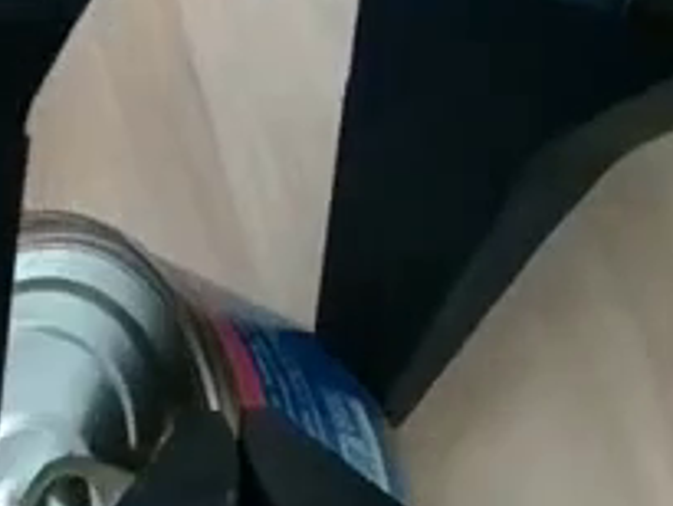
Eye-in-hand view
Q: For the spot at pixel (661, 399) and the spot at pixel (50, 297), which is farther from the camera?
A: spot at pixel (661, 399)
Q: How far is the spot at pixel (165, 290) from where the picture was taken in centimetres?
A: 12.3
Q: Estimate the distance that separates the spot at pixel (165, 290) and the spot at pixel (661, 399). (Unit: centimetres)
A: 8.7
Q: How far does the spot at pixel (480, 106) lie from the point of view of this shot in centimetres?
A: 14.8
